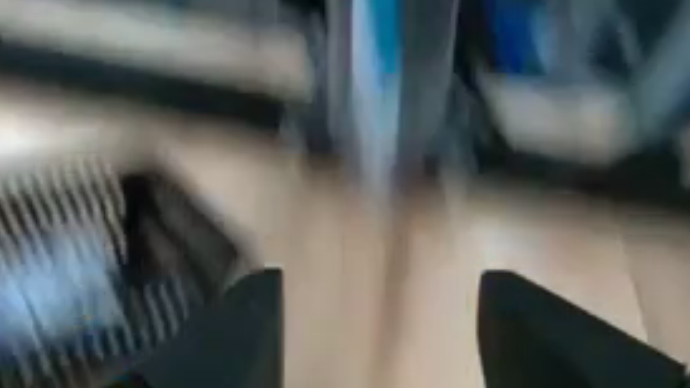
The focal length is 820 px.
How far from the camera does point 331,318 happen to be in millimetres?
407

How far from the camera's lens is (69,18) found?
0.667 m

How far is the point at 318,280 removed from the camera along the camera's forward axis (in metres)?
0.432

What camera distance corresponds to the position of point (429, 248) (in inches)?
18.75

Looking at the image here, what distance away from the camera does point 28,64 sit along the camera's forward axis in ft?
1.885

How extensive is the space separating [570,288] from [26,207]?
11.59 inches

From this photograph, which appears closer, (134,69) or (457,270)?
(457,270)

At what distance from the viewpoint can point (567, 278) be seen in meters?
0.473

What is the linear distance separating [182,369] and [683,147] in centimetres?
60.6

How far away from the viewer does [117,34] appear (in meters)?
0.655

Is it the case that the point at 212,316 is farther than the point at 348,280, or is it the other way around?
the point at 348,280

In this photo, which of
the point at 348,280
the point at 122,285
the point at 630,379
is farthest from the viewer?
the point at 348,280

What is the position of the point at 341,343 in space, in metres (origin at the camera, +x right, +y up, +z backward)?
(-0.002, -0.072, -0.393)

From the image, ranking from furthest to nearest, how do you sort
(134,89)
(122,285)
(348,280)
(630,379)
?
(134,89) → (348,280) → (122,285) → (630,379)

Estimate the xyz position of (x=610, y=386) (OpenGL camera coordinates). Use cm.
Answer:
(2.3, -1.7, -7.3)

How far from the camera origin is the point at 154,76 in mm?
589

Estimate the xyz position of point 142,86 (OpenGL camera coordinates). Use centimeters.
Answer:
(-14.4, 7.6, -57.0)

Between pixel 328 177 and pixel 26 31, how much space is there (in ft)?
0.921

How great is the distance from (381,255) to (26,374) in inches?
8.34

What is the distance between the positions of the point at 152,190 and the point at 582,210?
0.941 ft

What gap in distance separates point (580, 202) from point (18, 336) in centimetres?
37.8

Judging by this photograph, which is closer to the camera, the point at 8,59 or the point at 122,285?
the point at 122,285

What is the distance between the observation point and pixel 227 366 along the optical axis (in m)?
0.077
